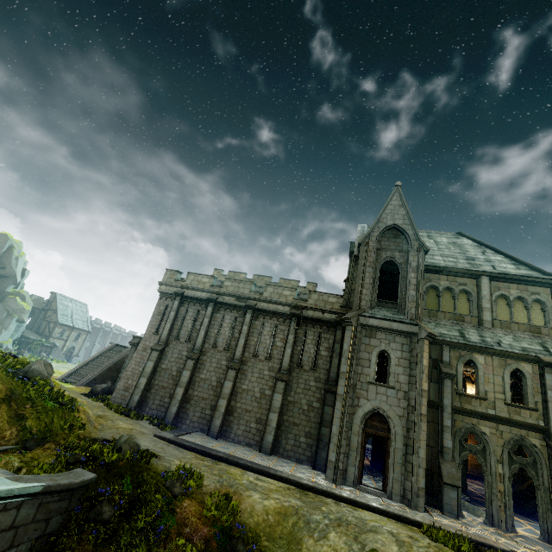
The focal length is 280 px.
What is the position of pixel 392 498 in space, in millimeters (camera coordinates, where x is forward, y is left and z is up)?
(13391, -5628, -10775)

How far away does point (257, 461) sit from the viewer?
47.1 ft

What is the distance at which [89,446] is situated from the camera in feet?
34.1

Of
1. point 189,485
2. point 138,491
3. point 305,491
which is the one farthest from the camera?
point 305,491

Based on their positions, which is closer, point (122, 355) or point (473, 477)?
point (473, 477)

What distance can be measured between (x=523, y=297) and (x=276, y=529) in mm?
19724

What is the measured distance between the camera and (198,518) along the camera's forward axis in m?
9.00

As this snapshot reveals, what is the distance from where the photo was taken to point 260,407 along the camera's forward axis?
707 inches

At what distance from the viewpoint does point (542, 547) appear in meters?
11.9

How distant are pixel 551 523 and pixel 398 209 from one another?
18007 mm

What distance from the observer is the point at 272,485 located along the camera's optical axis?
1205 cm

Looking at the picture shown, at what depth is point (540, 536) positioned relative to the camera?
1277cm

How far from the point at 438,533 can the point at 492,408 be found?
8.63 m

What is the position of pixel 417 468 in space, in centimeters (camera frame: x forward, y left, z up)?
(1347, -688, -941)

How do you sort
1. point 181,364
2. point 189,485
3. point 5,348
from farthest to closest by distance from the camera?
point 5,348
point 181,364
point 189,485

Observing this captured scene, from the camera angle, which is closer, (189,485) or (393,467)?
(189,485)

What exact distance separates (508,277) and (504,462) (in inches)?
438

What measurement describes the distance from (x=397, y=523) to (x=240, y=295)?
15293 mm

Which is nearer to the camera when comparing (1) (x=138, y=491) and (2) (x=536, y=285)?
(1) (x=138, y=491)

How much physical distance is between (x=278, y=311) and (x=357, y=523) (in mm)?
12507

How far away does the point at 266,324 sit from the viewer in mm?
20359

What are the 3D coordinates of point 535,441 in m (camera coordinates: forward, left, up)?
(14.02, -13.16, -8.39)

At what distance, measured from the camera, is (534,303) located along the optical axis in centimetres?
1988
